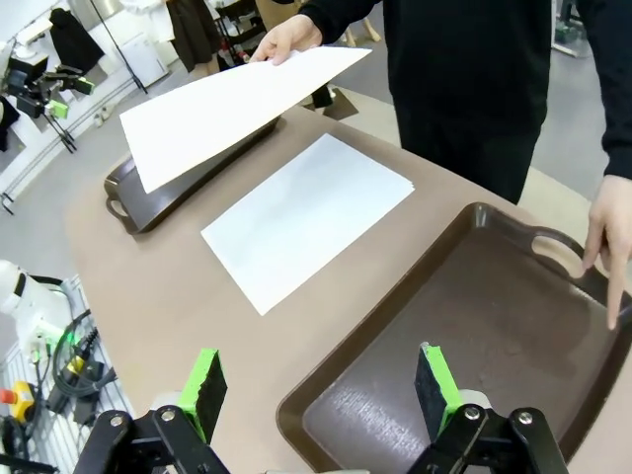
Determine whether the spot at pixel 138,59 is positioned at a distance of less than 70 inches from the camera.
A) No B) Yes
A
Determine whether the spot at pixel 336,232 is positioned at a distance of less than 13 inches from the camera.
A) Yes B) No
B
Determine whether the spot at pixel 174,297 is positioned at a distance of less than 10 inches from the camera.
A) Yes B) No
B
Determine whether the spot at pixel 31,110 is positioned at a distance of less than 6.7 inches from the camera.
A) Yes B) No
B
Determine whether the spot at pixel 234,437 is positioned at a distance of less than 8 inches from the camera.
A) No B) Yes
A
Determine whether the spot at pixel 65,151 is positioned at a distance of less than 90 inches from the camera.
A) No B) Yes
A
